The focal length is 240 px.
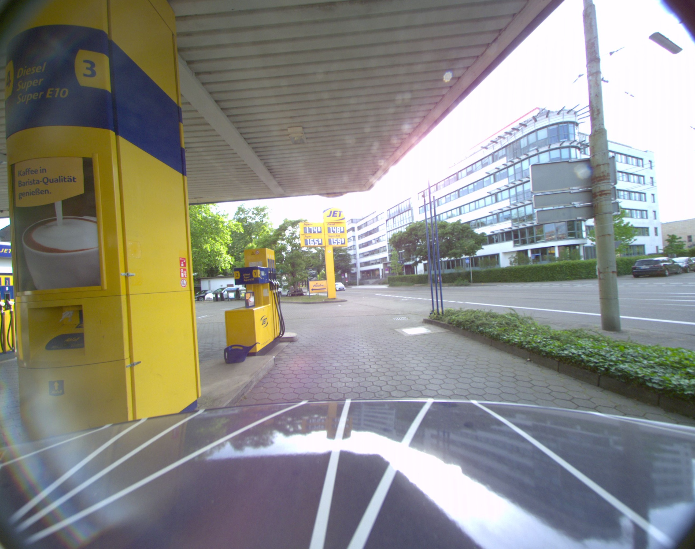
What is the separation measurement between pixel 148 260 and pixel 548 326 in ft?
32.0

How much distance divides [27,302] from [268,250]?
83.1ft

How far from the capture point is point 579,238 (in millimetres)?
30439

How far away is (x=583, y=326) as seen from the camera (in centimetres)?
768

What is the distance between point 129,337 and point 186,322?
0.70 metres

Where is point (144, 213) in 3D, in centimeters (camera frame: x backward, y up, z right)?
(-225, 59, -189)

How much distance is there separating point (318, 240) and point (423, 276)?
26537 millimetres

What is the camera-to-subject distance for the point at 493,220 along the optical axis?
39.4 metres

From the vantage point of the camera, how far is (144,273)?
220 cm

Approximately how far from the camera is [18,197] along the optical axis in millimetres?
1735

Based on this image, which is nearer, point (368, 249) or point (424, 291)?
point (424, 291)

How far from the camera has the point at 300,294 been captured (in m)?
28.6

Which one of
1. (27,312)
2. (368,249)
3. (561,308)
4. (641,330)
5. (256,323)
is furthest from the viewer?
(368,249)

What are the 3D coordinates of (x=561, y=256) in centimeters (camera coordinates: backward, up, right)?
(-2775, 237, 2414)

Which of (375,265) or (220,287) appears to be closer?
(220,287)

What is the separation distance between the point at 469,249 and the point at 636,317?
70.5ft

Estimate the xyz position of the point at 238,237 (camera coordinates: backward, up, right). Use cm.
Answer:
(-6126, 996, -2774)

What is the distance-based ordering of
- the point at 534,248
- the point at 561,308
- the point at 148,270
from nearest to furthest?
the point at 148,270 → the point at 561,308 → the point at 534,248

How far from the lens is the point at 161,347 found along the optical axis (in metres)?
2.33

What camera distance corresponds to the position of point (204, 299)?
30.0 m

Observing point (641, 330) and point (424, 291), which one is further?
point (424, 291)

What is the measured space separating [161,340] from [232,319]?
2.37 m

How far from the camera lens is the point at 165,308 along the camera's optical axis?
2.42m
